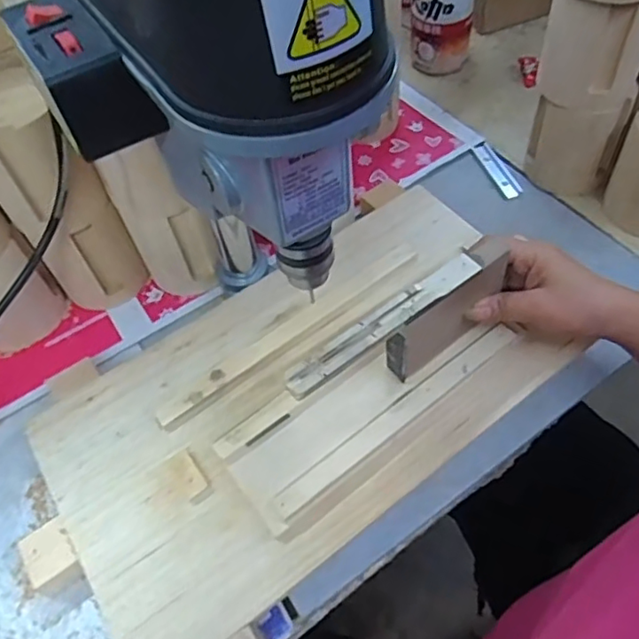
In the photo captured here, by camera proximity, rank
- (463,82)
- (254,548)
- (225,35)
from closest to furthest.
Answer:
(225,35) < (254,548) < (463,82)

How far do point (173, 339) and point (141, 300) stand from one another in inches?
3.50

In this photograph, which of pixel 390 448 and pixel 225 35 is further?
pixel 390 448

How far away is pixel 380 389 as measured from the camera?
434 millimetres

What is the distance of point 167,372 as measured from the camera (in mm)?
463

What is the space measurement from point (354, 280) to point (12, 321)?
0.962ft

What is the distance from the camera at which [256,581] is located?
1.236 feet

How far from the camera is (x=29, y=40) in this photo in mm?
256

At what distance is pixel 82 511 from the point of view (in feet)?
1.36

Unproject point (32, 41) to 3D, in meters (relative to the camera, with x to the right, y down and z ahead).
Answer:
(-0.127, -0.123, 0.256)

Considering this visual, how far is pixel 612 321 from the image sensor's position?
0.40m

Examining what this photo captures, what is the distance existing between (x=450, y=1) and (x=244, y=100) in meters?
0.52

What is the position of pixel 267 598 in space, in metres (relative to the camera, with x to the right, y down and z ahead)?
(-0.031, 0.167, 0.373)

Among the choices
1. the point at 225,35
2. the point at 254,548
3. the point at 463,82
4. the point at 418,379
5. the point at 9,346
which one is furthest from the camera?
the point at 463,82

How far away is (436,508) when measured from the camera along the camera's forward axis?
1.390 ft

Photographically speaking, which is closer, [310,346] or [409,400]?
[409,400]

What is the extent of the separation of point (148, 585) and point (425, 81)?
58.7 centimetres

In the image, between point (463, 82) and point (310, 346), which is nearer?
point (310, 346)

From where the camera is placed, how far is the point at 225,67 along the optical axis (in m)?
0.19

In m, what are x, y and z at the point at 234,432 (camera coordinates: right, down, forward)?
(-0.058, 0.077, 0.418)

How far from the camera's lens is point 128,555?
395mm

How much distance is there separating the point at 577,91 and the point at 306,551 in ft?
1.37

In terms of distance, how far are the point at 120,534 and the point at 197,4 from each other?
0.34 meters
